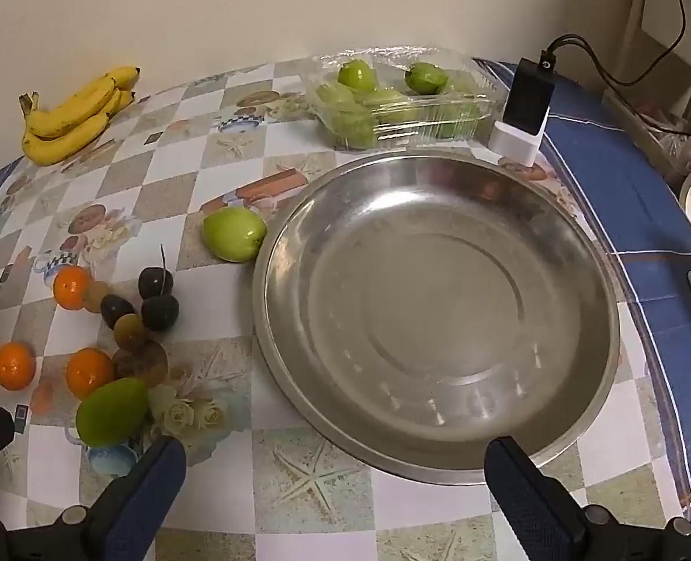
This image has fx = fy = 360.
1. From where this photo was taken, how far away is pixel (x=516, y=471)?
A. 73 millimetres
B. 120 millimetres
A
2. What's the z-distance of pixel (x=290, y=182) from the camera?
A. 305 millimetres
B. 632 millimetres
A
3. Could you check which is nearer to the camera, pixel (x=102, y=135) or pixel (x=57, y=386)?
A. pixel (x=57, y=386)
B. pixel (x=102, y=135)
A
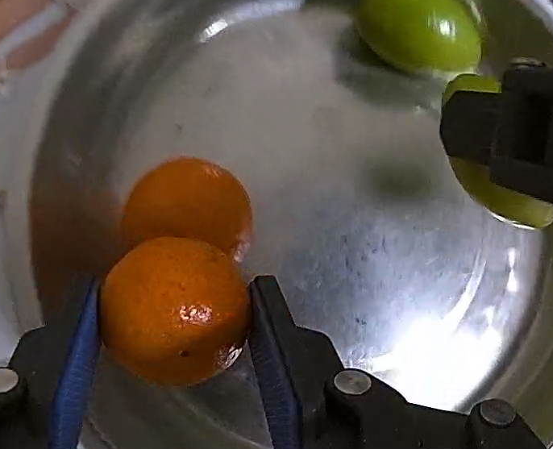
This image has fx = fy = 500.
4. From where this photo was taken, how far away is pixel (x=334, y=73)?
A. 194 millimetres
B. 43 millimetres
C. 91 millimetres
A
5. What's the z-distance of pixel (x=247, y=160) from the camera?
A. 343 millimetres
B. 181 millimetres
B
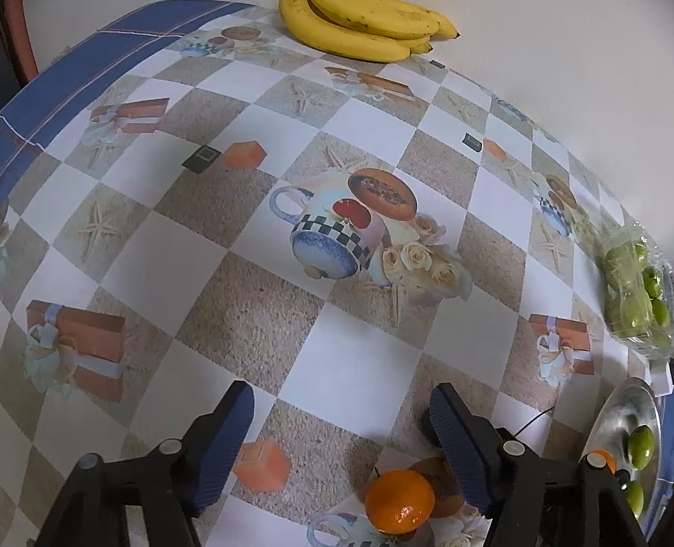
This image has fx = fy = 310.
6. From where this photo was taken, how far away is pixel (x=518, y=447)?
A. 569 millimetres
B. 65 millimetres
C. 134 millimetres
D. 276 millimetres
B
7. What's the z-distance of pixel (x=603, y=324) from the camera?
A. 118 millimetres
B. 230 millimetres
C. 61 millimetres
B
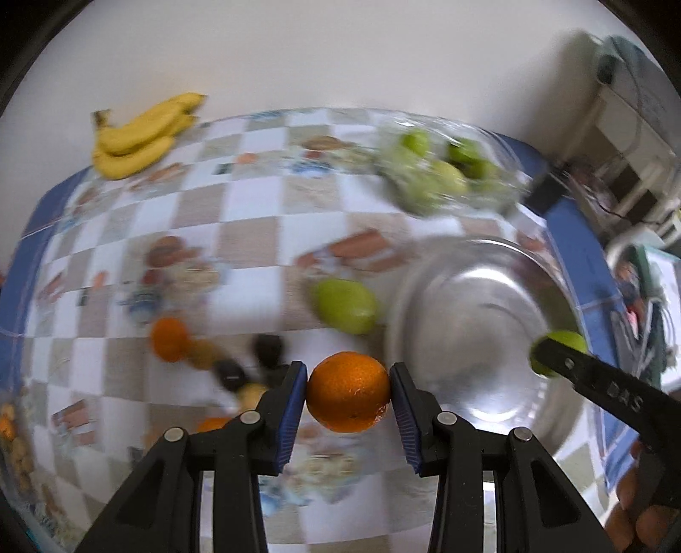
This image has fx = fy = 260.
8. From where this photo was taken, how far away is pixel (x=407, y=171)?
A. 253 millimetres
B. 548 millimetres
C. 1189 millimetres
A
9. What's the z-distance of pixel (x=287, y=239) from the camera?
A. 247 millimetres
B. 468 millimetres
A
